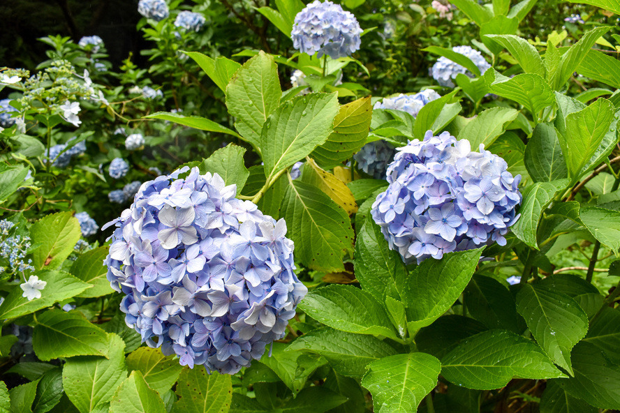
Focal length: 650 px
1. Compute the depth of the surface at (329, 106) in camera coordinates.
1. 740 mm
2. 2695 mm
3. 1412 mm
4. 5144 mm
1.
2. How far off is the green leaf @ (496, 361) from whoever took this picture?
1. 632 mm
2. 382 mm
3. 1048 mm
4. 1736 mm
1.
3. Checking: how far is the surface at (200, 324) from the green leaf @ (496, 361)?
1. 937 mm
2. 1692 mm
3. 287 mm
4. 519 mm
3.
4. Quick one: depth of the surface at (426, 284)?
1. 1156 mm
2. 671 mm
2.
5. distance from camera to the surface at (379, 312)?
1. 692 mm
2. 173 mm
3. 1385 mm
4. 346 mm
1.
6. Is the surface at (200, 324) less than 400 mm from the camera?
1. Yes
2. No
2.
